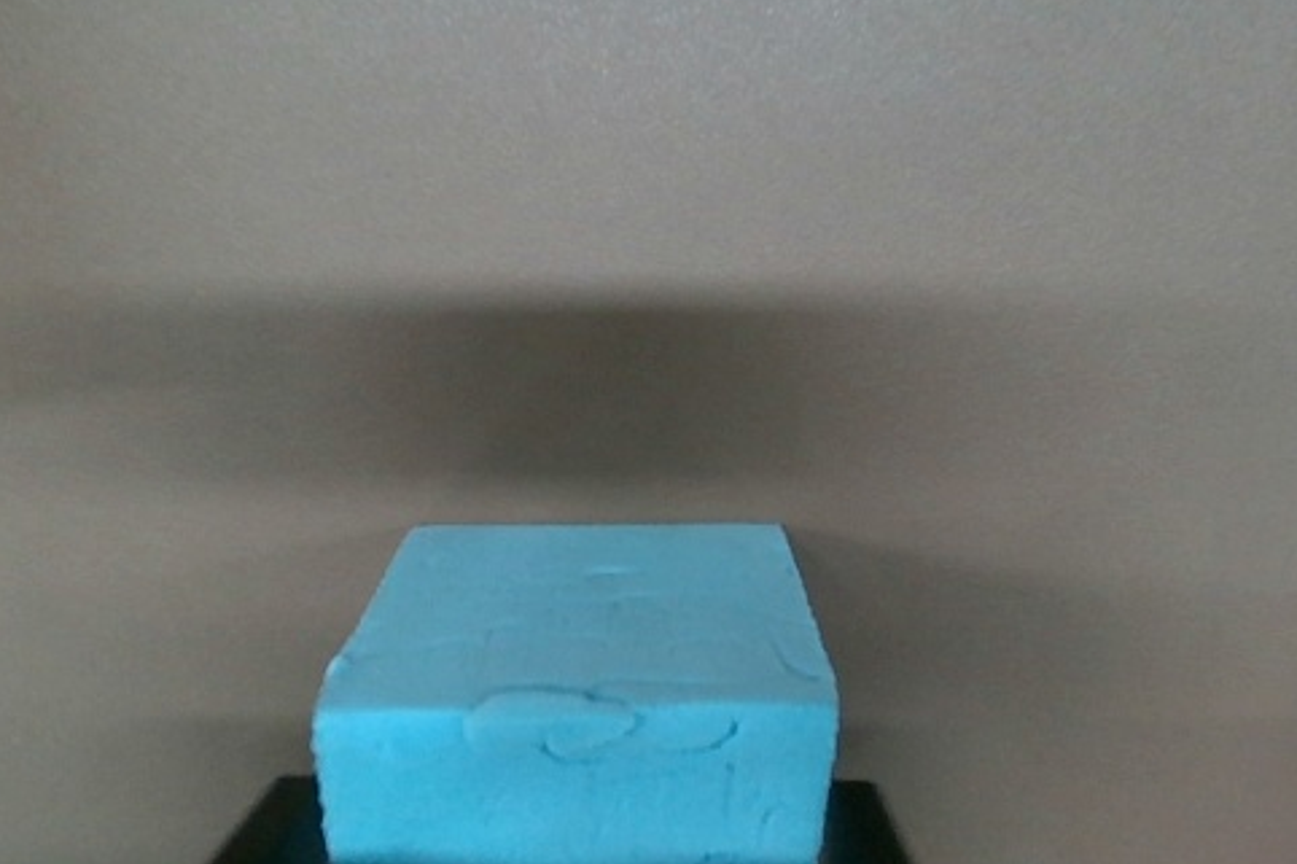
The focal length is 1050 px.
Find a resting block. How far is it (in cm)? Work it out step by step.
Pixel: (577, 725)
Edge pixels: (324, 792), (824, 792)
Span in pixels = 824 - 324 = 500 px
True span: about 5.7 cm
Depth = focal length * true span / span in pixels = 1050 * 5.7 / 500 = 12.0 cm
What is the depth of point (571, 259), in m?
0.160
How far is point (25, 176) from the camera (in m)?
0.156
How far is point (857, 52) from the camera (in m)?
0.151
